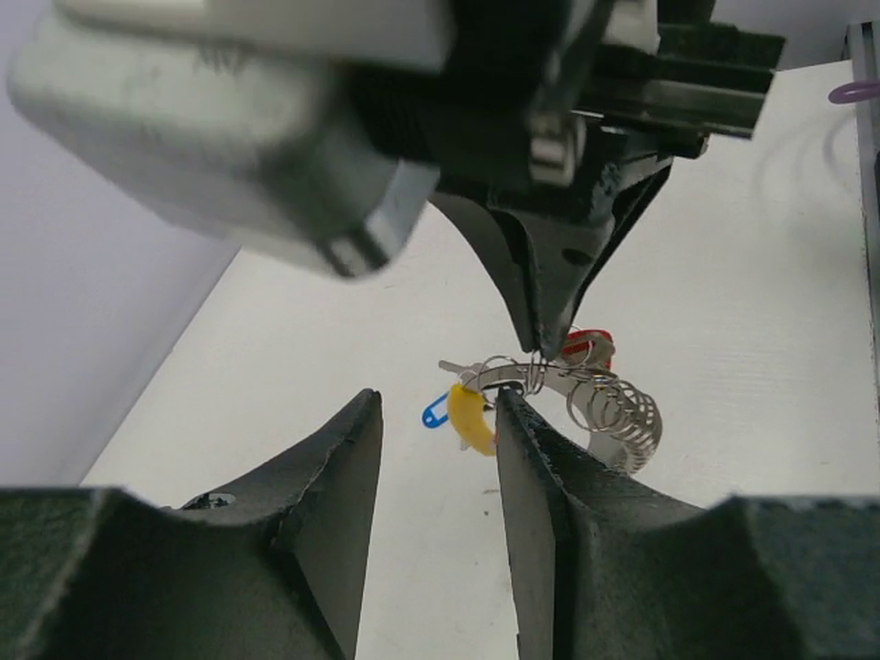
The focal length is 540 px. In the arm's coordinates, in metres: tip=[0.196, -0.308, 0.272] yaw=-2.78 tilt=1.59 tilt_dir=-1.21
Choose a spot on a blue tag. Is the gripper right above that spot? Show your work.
Blue tag: pixel (429, 418)
Where the gripper would land: (599, 618)
Offset right in the picture ≈ -0.113 m
Offset up in the picture ≈ 0.162 m
Picture right, in the arm's axes = (cos(yaw), sin(yaw)) = (cos(-2.78), sin(-2.78)) = (-0.935, -0.354)
Picture up, in the arm's axes = (-sin(yaw), cos(yaw)) = (0.354, -0.935)
Move = offset right × picture right + offset up × picture up = -0.113 × (-0.935, -0.354) + 0.162 × (0.354, -0.935) = (0.163, -0.111) m
Goal = tip + move = (0.196, -0.308) + (0.163, -0.111) = (0.359, -0.419) m
Distance to move = √(0.163² + (-0.111)²) = 0.197 m
Lined up (within 0.02 m)? 0.197 ≥ 0.02, so no
